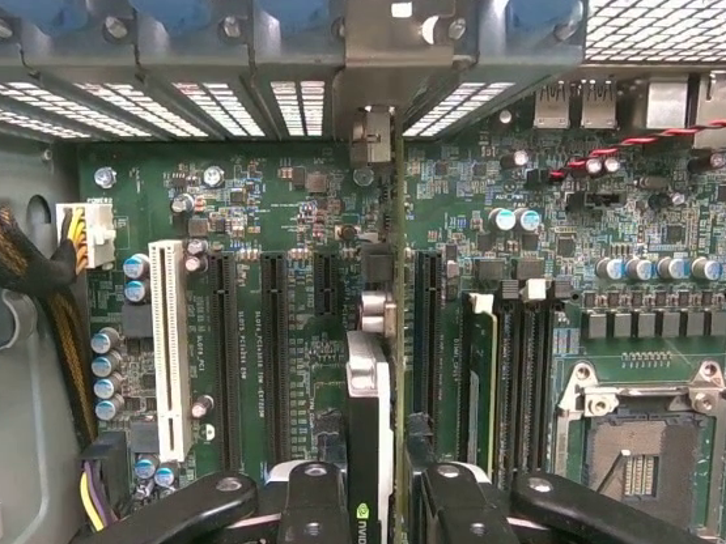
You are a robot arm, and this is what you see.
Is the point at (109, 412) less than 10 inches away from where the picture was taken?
yes
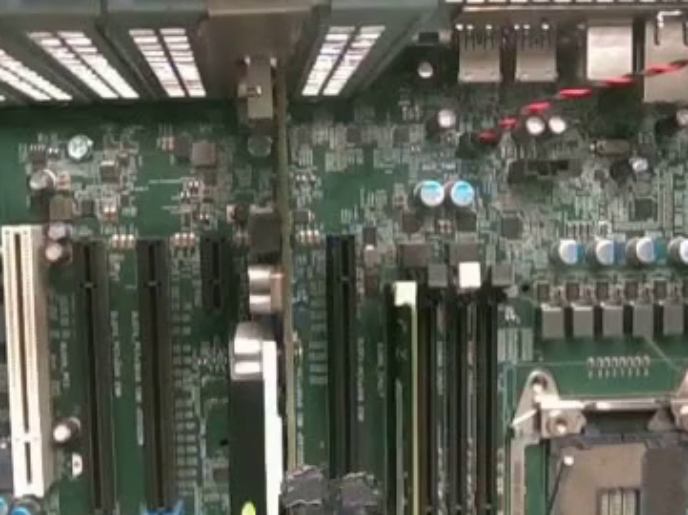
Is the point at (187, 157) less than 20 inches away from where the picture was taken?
yes
